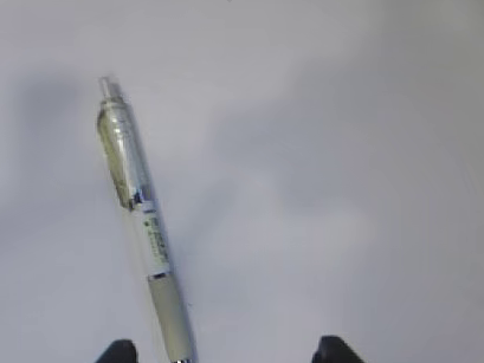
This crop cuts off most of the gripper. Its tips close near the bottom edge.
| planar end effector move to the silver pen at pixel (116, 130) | Left 0.05 m / up 0.01 m. |
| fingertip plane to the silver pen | 0.16 m. |
